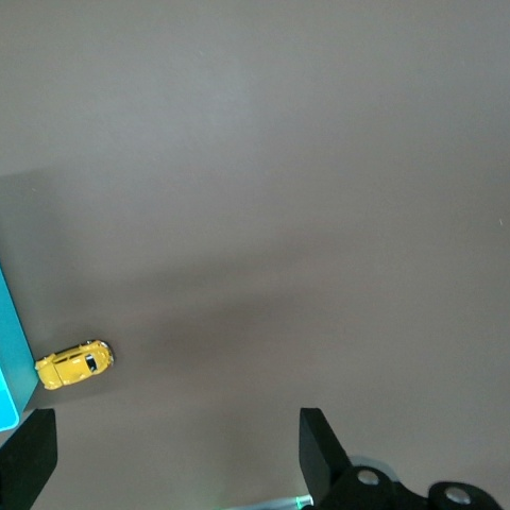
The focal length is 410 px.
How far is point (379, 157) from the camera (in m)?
0.549
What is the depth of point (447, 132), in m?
0.544
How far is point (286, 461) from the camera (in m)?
0.651
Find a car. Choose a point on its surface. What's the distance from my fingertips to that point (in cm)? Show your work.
Where the fingertips would meet: pixel (179, 415), depth ≈ 16.4 cm
Car: pixel (61, 369), depth ≈ 57.1 cm
Forward = object depth - fingertip depth = 57.1 - 16.4 = 40.7 cm
Right of the fingertips ≈ -19.0 cm
Down from the fingertips ≈ 9.0 cm
Distance = √(forward² + right² + down²) = √(40.7² + (-19.0)² + 9.0²) = 45.8 cm
